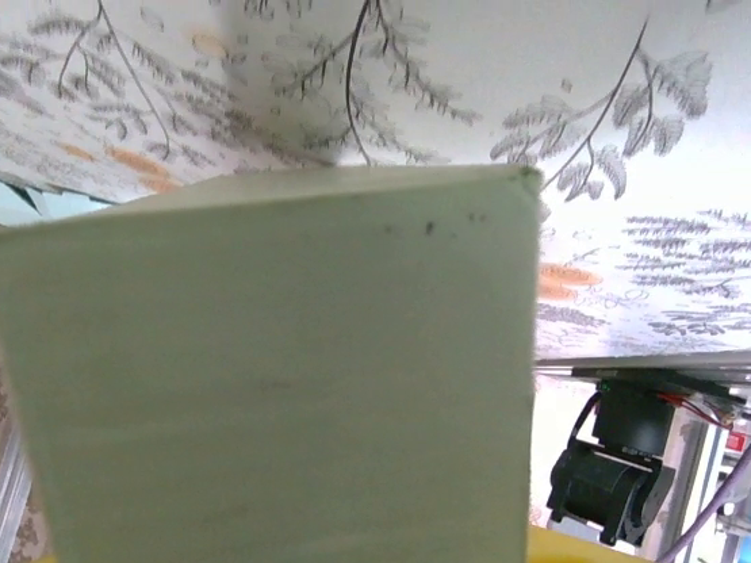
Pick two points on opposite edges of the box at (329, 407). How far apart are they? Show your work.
Actual span ≈ 4.8 cm
Opposite edges: (14, 407), (532, 407)
Span in pixels = 532 - 14 = 518 px
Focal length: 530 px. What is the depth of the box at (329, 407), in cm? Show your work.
Distance = focal length × actual span / span in pixels = 530 × 4.8 / 518 = 4.9 cm
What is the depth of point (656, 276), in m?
0.194
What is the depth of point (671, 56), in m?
0.084
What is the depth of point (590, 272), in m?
0.214
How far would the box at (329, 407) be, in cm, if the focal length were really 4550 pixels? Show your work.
Distance = focal length × actual span / span in pixels = 4550 × 4.8 / 518 = 42.2 cm
